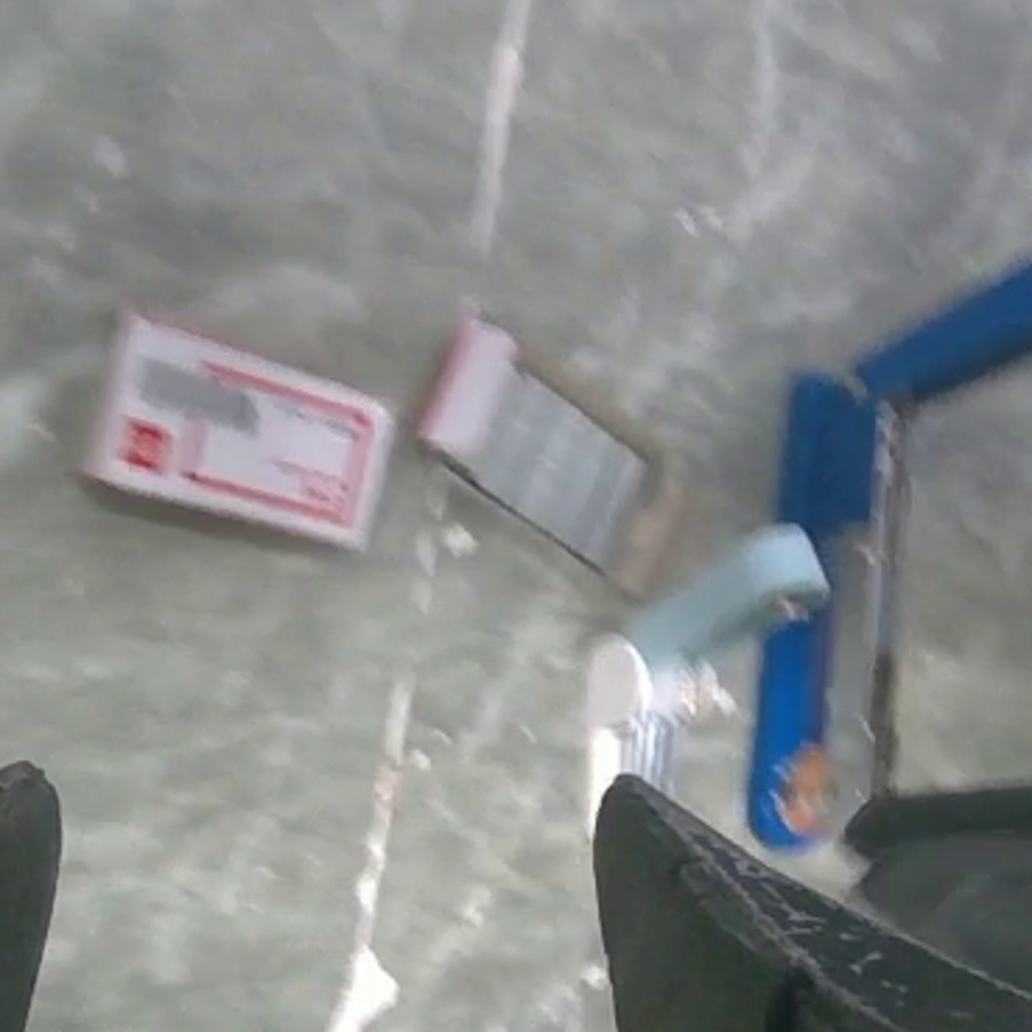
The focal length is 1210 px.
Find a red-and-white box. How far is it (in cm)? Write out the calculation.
Position in the image: (239, 440)
Edges: (108, 396), (384, 468)
Apparent span = sqrt((384 - 108)^2 + (468 - 396)^2) = 285 px
Real span: about 6.9 cm
Depth = focal length * real span / apparent span = 1210 * 6.9 / 285 = 29.3 cm
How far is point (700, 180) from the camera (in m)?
0.358
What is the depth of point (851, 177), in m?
0.389
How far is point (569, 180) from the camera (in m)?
0.336
